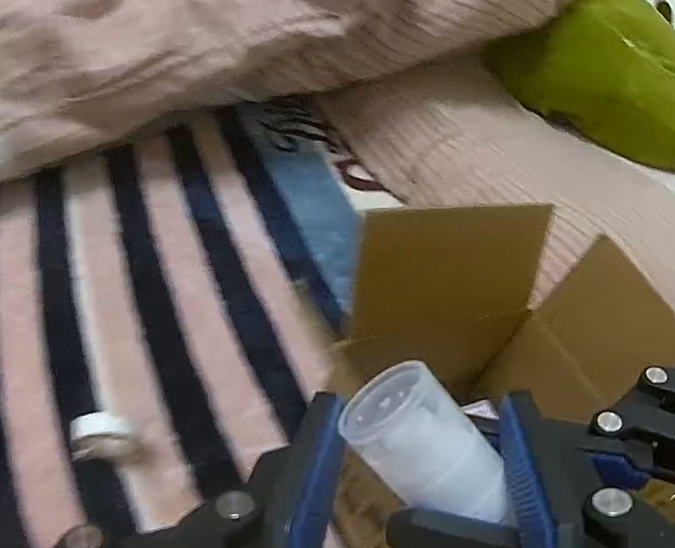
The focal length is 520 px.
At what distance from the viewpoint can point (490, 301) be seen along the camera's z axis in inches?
11.55

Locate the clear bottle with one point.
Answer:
(424, 450)

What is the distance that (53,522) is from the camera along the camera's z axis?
238 millimetres

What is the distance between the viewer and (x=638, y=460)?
109 millimetres

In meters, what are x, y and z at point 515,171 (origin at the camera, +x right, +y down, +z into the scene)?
(0.180, -0.106, 0.503)

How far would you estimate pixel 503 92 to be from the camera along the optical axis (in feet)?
2.12

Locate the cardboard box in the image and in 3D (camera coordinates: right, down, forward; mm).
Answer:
(559, 324), at (134, 31, 295)

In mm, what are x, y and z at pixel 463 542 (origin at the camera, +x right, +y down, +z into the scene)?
(24, 55, 95)

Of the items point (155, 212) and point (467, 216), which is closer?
point (467, 216)

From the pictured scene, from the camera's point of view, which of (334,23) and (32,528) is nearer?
(32,528)

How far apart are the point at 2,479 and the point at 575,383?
34.9 cm

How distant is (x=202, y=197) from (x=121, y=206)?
3.00 inches

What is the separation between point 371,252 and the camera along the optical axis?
0.772 feet

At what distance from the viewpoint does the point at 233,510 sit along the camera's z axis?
81 mm

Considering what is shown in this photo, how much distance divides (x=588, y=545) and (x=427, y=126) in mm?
516

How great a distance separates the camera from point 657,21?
0.54 m

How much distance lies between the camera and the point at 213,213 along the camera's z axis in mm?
452

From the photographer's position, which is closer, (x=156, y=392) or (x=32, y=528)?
(x=32, y=528)

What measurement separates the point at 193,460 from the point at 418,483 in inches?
8.84
